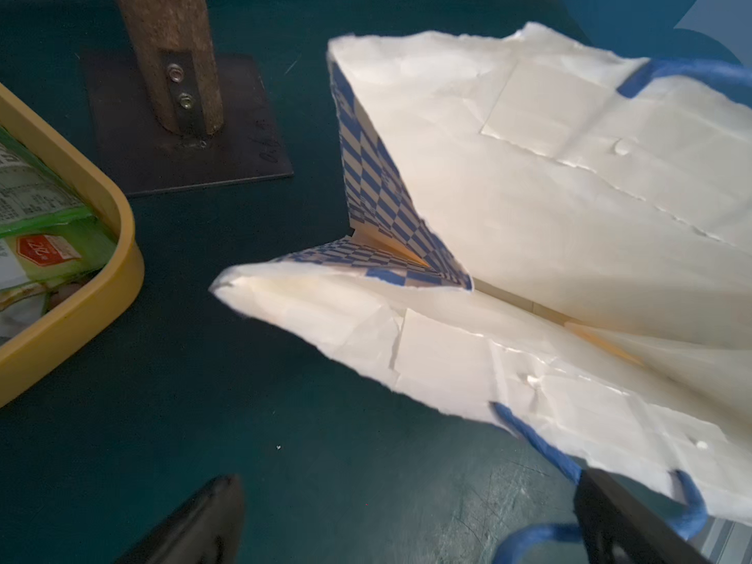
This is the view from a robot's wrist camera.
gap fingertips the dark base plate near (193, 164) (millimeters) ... 292
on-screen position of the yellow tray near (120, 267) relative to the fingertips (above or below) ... above
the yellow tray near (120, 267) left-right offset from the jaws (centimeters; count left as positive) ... 16.1
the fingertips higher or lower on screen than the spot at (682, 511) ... higher
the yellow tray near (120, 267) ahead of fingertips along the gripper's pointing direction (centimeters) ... 11.1
